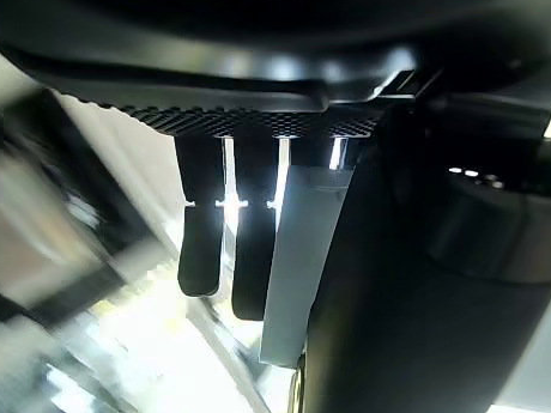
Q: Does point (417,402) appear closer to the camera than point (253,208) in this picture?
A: yes
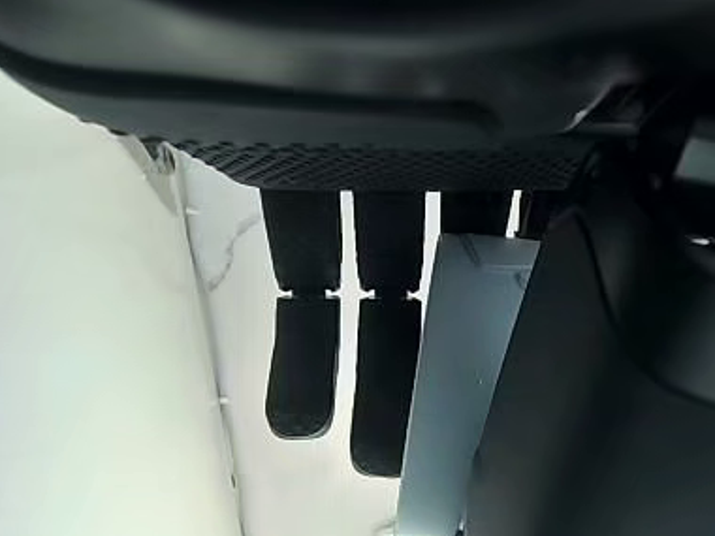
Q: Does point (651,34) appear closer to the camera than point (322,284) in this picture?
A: yes
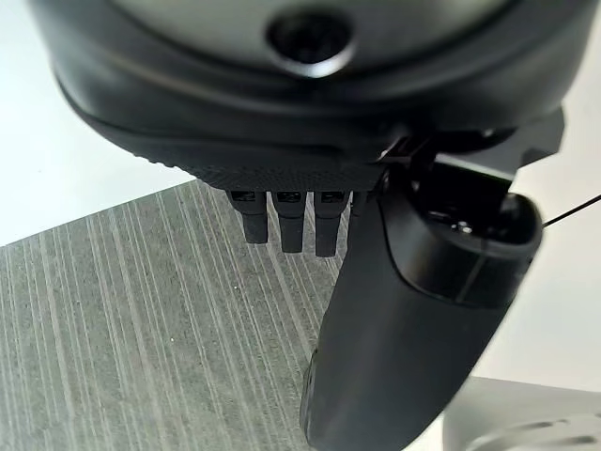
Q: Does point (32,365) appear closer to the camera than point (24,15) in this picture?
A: no
